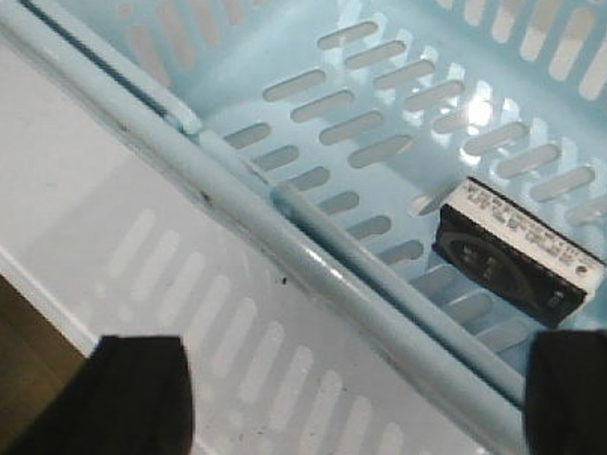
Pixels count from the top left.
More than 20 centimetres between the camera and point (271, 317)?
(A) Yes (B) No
A
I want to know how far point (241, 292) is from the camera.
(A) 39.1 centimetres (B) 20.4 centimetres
A
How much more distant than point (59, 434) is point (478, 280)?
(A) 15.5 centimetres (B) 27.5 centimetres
B
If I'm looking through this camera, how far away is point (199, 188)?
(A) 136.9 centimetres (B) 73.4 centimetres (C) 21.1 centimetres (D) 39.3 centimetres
C
